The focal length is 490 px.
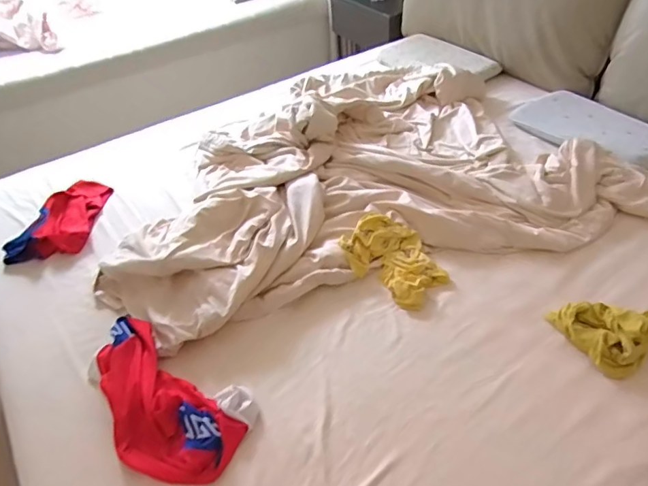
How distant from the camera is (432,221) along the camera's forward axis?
1.250 m

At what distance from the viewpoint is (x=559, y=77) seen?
1776 millimetres

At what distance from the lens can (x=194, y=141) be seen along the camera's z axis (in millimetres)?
1671

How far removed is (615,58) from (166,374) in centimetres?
163.8

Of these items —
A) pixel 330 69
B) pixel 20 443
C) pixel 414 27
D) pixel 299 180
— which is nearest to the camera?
pixel 20 443

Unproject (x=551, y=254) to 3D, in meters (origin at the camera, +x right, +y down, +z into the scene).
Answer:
(0.555, 0.027, 1.183)

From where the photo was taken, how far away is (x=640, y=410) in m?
0.914

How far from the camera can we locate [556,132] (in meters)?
1.537

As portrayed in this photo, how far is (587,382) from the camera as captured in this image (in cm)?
96.9

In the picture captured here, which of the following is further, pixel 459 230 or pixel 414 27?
pixel 414 27

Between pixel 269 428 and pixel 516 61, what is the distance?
5.468 ft

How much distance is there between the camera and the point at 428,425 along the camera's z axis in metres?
0.912

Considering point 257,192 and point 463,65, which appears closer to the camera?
point 257,192

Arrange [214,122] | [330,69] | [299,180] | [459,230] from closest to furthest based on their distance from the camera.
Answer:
[459,230] < [299,180] < [214,122] < [330,69]

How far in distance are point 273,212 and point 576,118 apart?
102.7cm

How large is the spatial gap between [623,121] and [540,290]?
79.5 cm

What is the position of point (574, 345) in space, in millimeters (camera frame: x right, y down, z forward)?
(519, 212, 1004)

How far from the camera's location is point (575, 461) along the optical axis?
855 millimetres

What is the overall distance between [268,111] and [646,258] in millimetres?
1280

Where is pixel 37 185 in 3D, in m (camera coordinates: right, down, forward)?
(-0.900, -0.181, 1.560)

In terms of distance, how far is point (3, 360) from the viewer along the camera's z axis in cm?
113.2

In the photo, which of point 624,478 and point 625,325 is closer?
point 624,478

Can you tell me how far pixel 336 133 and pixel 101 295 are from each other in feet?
2.774
